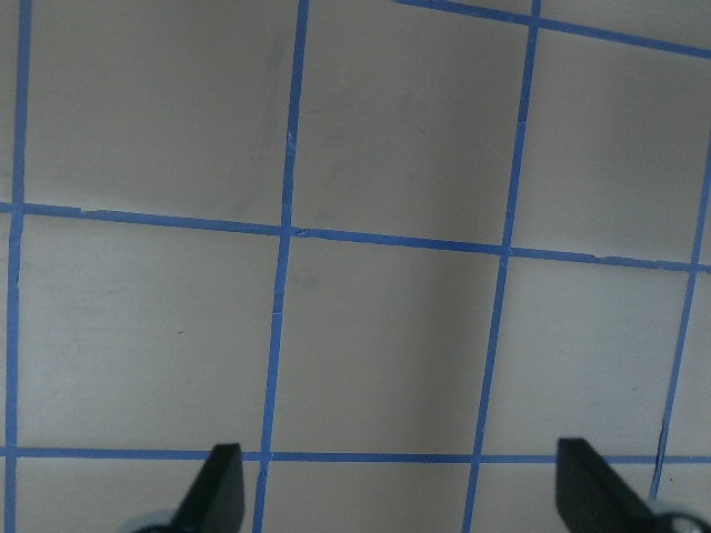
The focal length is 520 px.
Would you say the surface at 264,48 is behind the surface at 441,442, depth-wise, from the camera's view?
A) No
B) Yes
A)

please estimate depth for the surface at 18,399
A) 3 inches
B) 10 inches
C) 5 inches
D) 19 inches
D)

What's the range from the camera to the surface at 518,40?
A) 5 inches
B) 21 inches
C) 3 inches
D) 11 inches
B)

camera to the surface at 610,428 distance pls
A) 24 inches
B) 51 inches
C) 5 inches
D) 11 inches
A)

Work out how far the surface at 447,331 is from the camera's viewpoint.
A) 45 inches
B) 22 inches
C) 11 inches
B)

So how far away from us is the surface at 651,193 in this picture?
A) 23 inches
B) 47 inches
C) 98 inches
A)

